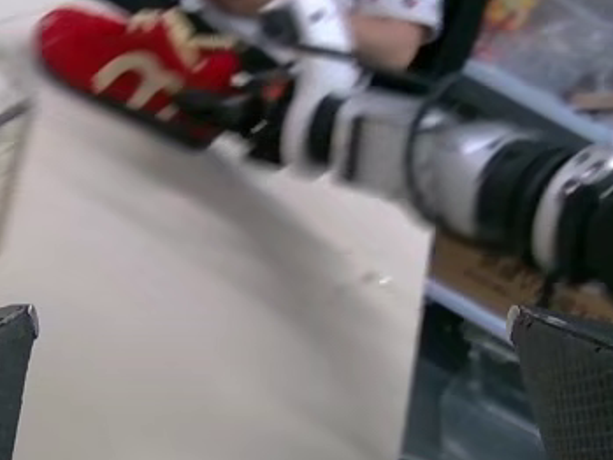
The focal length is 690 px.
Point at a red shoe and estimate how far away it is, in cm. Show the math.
Position in the image: (134, 62)
Endpoints: (116, 105), (160, 11)
Span in the image = sqrt((160 - 116)^2 + (105 - 11)^2) = 104 px
True span: about 7.0 cm
Depth = focal length * true span / span in the image = 690 * 7.0 / 104 = 46.4 cm
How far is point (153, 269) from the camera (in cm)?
38.0
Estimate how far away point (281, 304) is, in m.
0.398
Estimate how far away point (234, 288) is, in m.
0.393
